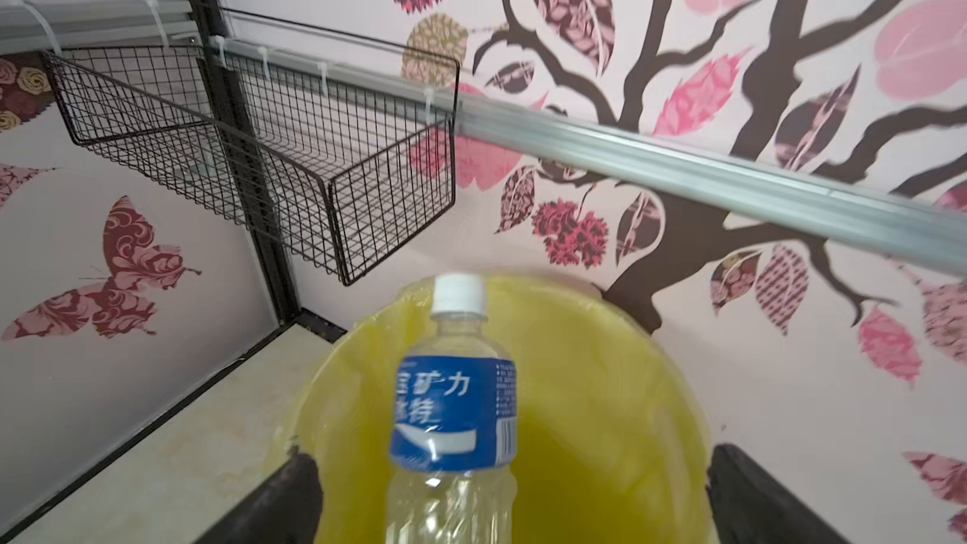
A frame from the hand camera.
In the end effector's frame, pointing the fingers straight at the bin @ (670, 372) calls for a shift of 12 centimetres to the right and 13 centimetres down.
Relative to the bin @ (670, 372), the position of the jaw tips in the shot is lower.
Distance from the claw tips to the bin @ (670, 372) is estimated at 24 centimetres.
